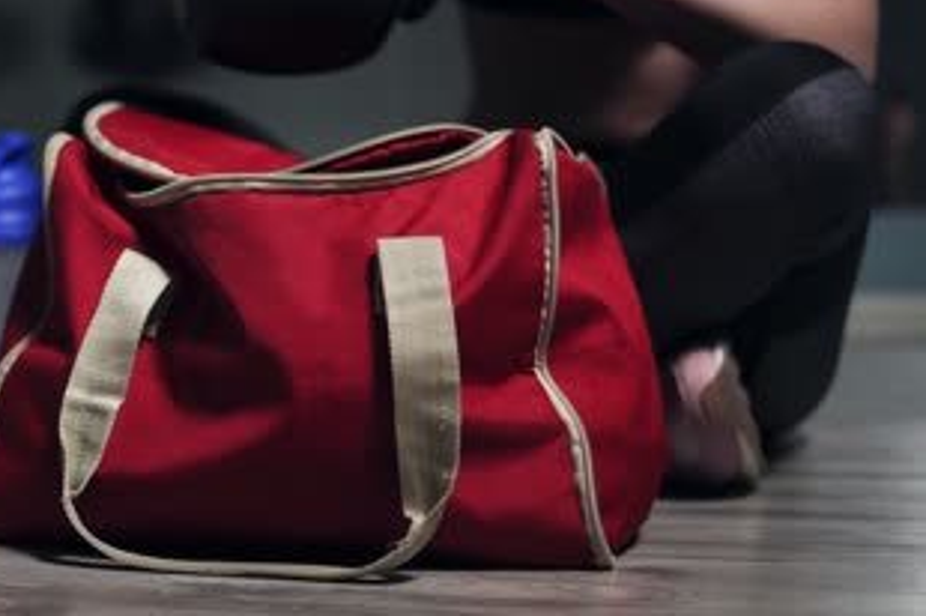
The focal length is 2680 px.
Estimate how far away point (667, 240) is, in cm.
172.9
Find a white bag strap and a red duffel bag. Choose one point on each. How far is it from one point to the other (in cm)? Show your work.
White bag strap: pixel (407, 396), depth ≈ 150.5 cm
Red duffel bag: pixel (318, 357), depth ≈ 152.2 cm
Offset in the image plane ≈ 5.4 cm
Depth offset = 152.2 - 150.5 = 1.7 cm
Straight-line distance = sqrt(offset in the image plane^2 + depth offset^2) = sqrt(5.4^2 + 1.7^2) = 5.7 cm
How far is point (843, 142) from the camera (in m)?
1.709
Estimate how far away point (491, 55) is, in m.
2.026
